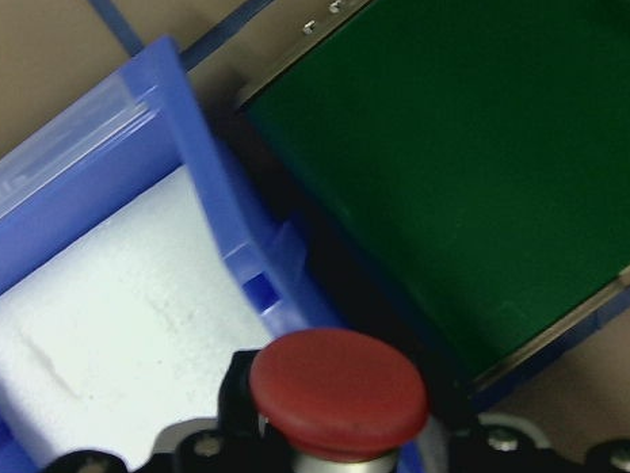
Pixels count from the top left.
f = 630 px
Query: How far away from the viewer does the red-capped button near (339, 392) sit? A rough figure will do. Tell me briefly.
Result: The red-capped button near (339, 392) appears at a camera distance of 13 cm.
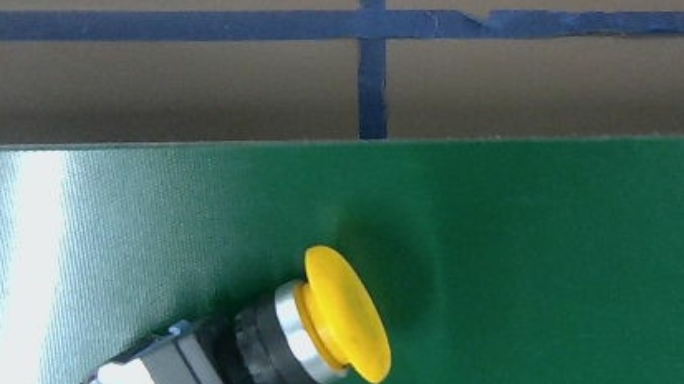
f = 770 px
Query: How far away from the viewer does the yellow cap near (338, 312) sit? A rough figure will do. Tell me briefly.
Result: The yellow cap near (338, 312) appears at a camera distance of 19 cm.
